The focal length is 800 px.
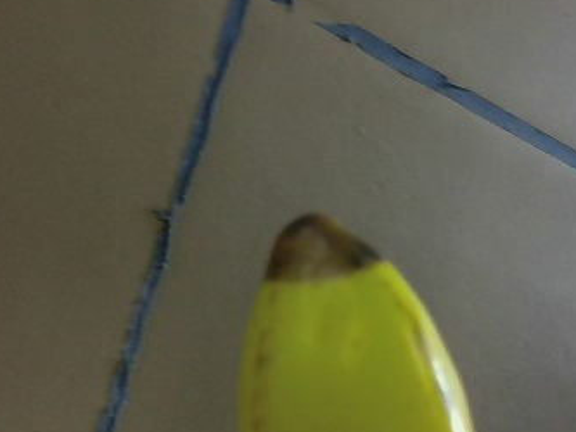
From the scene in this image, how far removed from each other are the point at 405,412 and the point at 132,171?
0.215 m

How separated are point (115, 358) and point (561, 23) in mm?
312

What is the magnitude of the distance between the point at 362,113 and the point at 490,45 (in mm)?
95

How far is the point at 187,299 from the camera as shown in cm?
34.4

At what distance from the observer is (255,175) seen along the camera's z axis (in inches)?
14.04

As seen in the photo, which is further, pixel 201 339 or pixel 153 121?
pixel 201 339

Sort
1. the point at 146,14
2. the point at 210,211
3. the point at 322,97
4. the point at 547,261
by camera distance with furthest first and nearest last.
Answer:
the point at 547,261 > the point at 322,97 > the point at 210,211 > the point at 146,14

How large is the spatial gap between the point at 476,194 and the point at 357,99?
95mm

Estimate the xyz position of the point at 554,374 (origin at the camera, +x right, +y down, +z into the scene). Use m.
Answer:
(0.159, 0.094, 0.479)

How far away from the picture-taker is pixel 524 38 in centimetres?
44.3

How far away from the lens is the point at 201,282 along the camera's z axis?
1.139ft

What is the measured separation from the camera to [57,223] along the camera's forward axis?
12.26 inches

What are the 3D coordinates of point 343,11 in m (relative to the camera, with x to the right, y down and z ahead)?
(0.026, -0.096, 0.375)

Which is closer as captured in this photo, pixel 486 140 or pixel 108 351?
pixel 108 351

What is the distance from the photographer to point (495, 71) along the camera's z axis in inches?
17.04

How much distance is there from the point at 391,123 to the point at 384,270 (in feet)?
0.820

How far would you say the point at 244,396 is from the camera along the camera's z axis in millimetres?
147

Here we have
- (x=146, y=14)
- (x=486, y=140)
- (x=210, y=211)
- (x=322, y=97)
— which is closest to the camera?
(x=146, y=14)

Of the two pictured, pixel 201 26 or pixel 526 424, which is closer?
pixel 201 26

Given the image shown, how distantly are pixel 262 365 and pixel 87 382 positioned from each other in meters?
0.199

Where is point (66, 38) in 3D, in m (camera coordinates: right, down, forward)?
(-0.084, -0.068, 0.307)

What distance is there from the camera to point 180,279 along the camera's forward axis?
1.120ft

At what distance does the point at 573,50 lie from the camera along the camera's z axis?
466 millimetres
